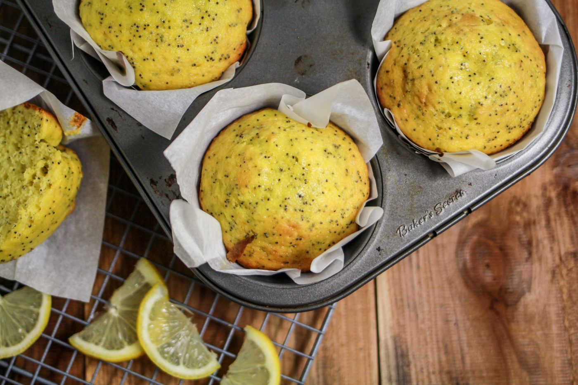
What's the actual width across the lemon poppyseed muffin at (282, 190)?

65 millimetres

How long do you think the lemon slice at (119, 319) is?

49 millimetres

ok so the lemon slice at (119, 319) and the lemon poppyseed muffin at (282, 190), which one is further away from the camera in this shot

the lemon slice

